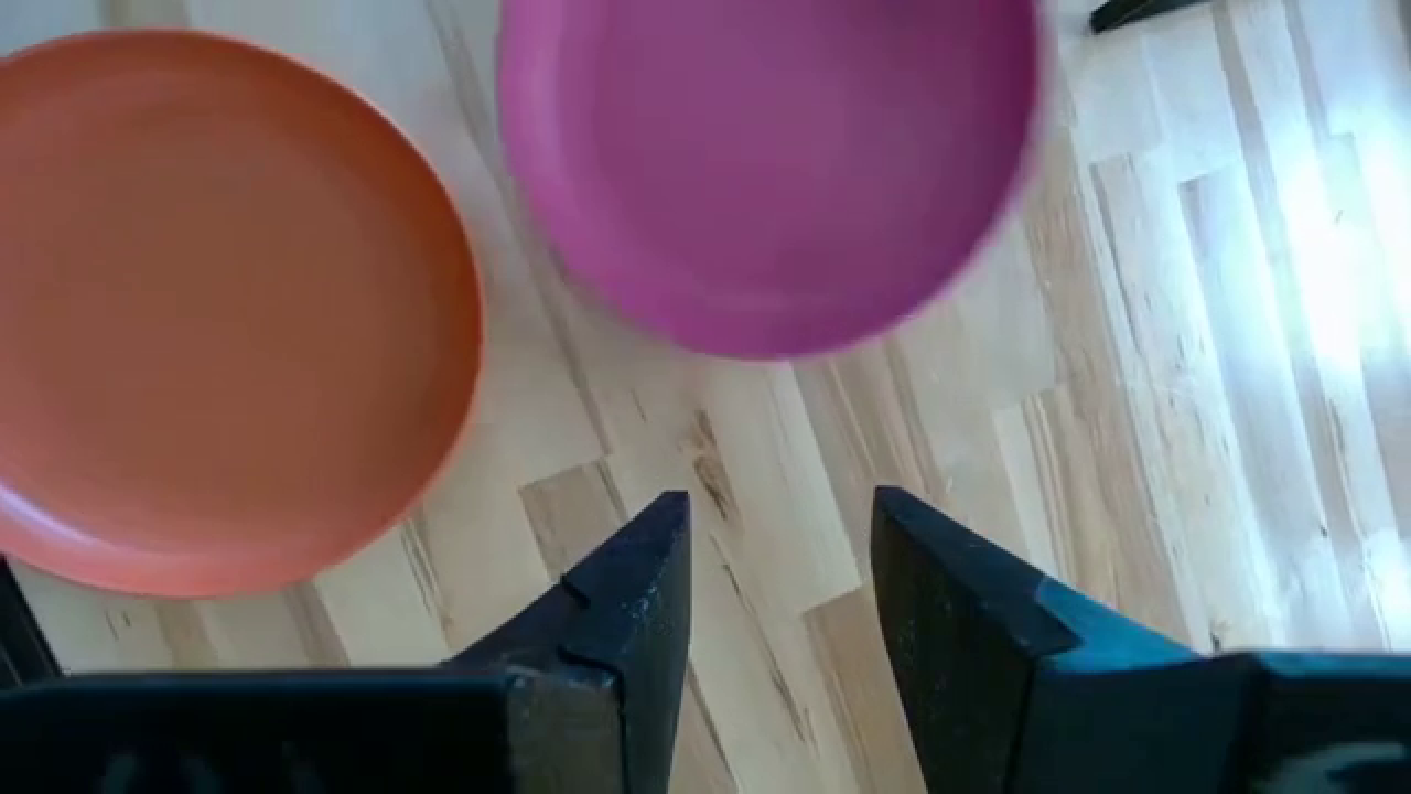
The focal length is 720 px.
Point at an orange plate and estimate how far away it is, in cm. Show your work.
Position in the image: (243, 290)
Edge pixels: (241, 45), (241, 589)
Size in pixels = 589 - 45 = 544 px
True size ≈ 19.7 cm
Depth = focal length × true size / size in pixels = 720 × 19.7 / 544 = 26.1 cm
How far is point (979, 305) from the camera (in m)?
0.346
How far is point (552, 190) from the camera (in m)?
0.282
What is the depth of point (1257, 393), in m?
0.383
